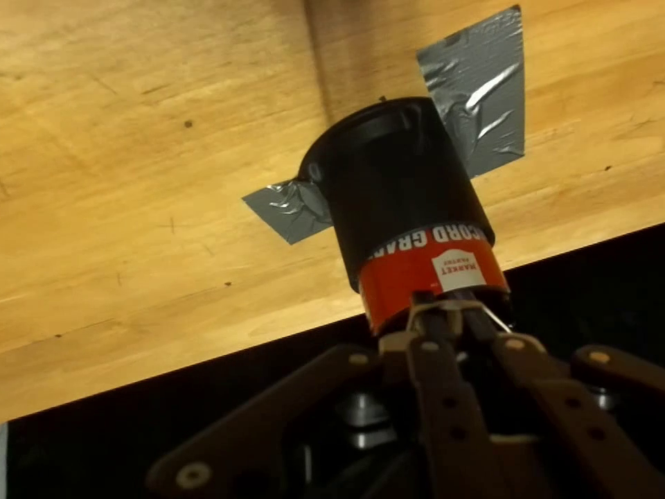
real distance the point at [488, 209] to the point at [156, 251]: 9.4 inches
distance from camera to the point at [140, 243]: 12.3 inches
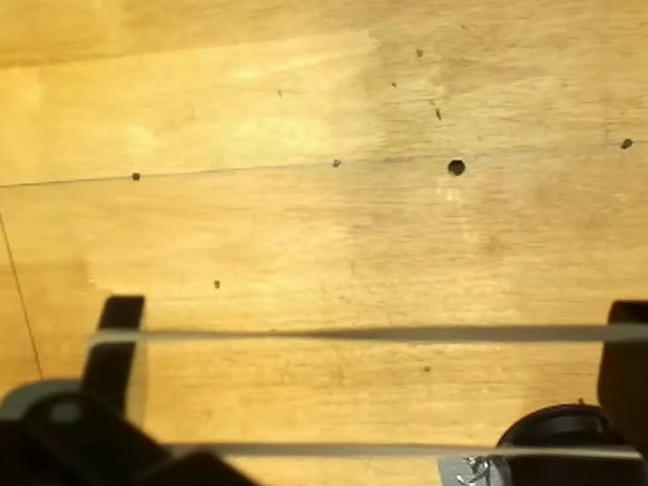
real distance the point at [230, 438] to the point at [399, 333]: 5.9 inches
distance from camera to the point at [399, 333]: 21.8 inches
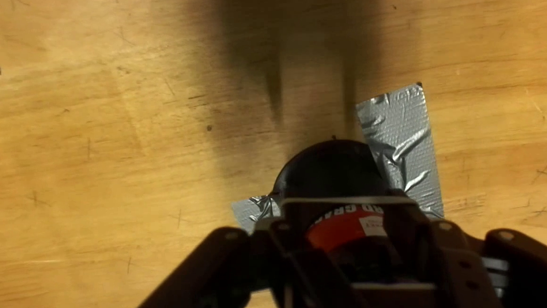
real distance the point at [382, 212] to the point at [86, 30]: 8.3 inches
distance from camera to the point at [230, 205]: 11.0 inches
